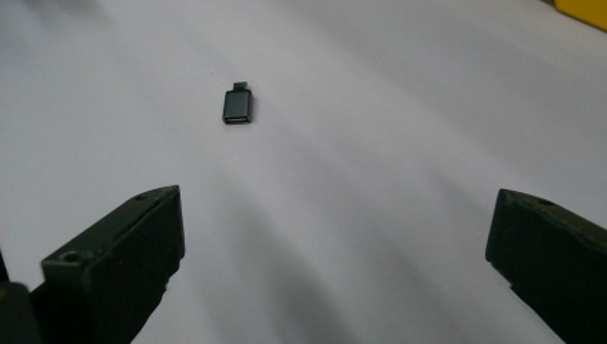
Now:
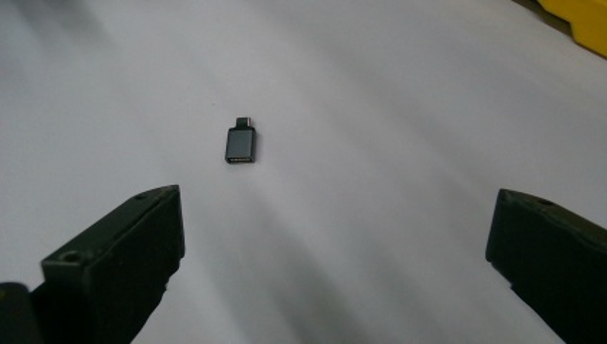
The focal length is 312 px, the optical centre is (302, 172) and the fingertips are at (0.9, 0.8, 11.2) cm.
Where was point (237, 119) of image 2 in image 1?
[234, 84]
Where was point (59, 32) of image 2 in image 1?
[60, 13]
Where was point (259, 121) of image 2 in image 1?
[256, 85]
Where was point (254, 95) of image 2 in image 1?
[251, 63]
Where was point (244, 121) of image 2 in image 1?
[240, 85]
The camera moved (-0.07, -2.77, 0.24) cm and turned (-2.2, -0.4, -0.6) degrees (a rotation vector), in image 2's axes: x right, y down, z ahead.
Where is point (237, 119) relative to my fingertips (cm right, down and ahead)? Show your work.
Same point in image 1: (234, 84)
Lens distortion: small
With the camera's turn undone = (234, 84) rotated by (2.2, 0.4, 0.6) degrees = (236, 70)
Parallax in y = 70 − 119 = -49 px
Pixels from centre = 70 − 172 = -102 px
Depth = (focal length × move down − pixels from centre × move ahead) / parallax = (312 × (-2.77) − (-102) × 0.24) / (-49) = (-864.24 − (-24.48)) / (-49) = -839.76 / (-49) = 17.1 cm
Right of the camera = (x − centre x) × depth / focal length = (237 − 302) × 17.1 / 312 = -3.6 cm
Down from the camera = (y − centre y) × depth / focal length = (119 − 172) × 17.1 / 312 = -2.9 cm
From the fingertips = (right, down, depth) − fingertips = (-3.6, -2.9, 17.1) − (0.9, 0.8, 11.2) = (-4.5, -3.7, 5.9) cm
Between the fingers? no
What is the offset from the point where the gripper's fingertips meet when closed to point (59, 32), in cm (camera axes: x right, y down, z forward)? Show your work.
Same point in image 1: (60, 13)
Lens distortion: small
With the camera's turn undone = (60, 13) rotated by (2.2, 0.4, 0.6) degrees = (60, -4)
Parallax in y = -4 − 32 = -36 px
Pixels from centre = -4 − 172 = -176 px
Depth = (focal length × move down − pixels from centre × move ahead) / parallax = (312 × (-2.77) − (-176) × 0.24) / (-36) = (-864.24 − (-42.24)) / (-36) = -822 / (-36) = 22.8 cm
Right of the camera ≈ -17.9 cm
Down from the camera ≈ -10.4 cm
From the fingertips = (right, down, depth) − fingertips = (-17.9, -10.4, 22.8) − (0.9, 0.8, 11.2) = (-18.8, -11.2, 11.6) cm
Between the fingers? no
